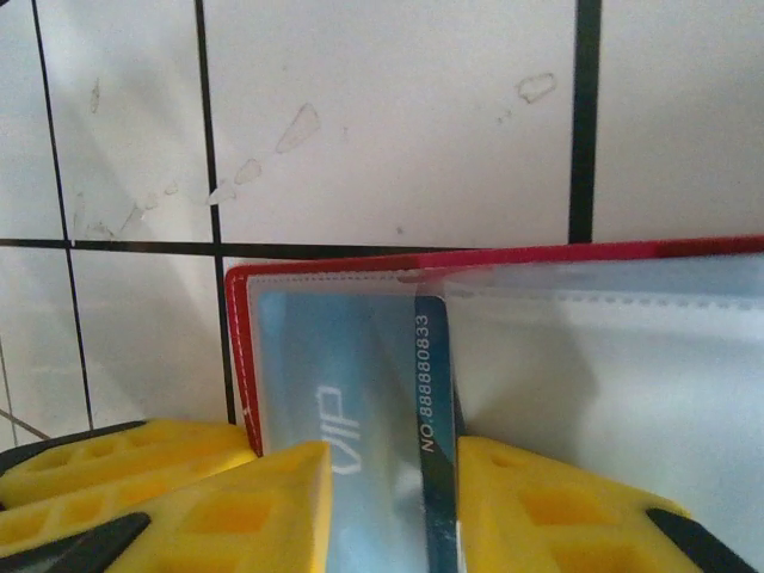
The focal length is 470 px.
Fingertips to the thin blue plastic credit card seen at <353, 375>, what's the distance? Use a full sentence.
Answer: Distance from the claw tips to the thin blue plastic credit card seen at <353, 375> is estimated at 20 millimeters.
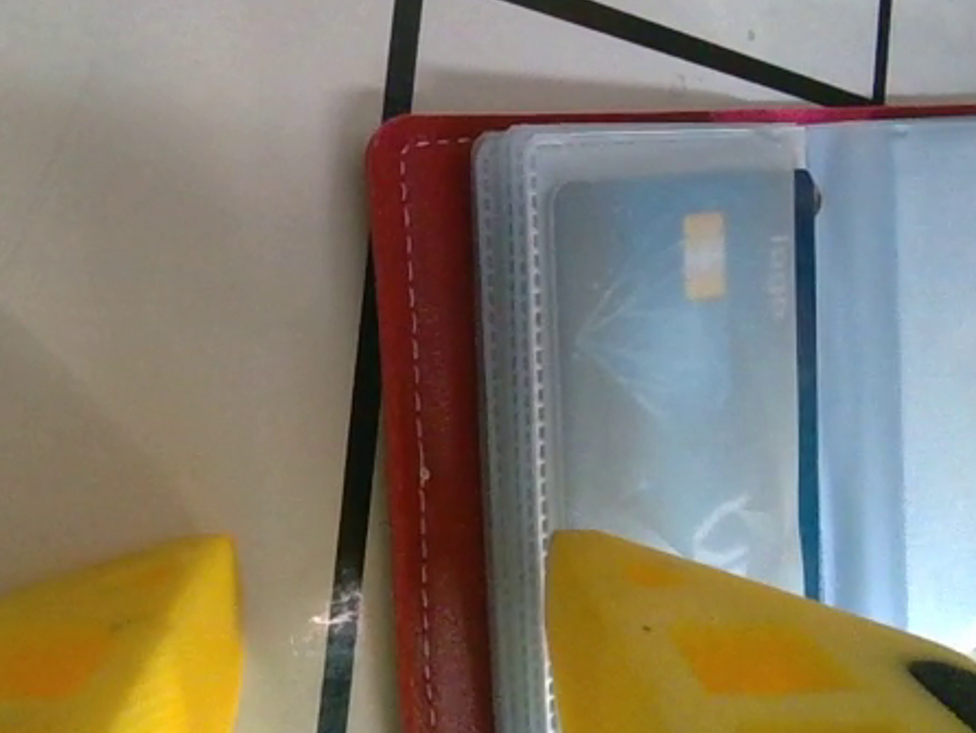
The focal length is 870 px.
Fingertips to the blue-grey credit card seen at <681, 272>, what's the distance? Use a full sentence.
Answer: Distance from the claw tips to the blue-grey credit card seen at <681, 272> is estimated at 50 millimeters.
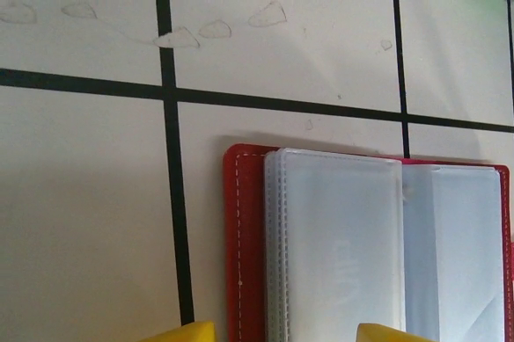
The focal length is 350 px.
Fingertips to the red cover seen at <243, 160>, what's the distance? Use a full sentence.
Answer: Distance from the claw tips to the red cover seen at <243, 160> is estimated at 52 millimeters.
